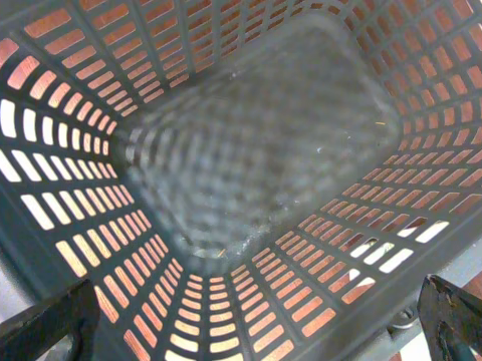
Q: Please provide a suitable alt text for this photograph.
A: A view from above into an empty grey plastic basket with slotted sides, with dark gripper fingertips at the lower corners.
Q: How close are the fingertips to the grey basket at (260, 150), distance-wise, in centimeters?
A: 35.3 cm
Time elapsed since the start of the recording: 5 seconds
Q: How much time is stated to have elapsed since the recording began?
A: The stated elapsed time is 5 seconds.
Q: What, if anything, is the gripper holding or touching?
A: The gripper does not appear to be holding any object, although its dark fingertips at the lower corners are close to the rim below them.
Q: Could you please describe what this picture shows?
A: The picture shows the inside of an empty, dark grey plastic basket with rows of slots in its sides, seen from above between two dark gripper fingertips.
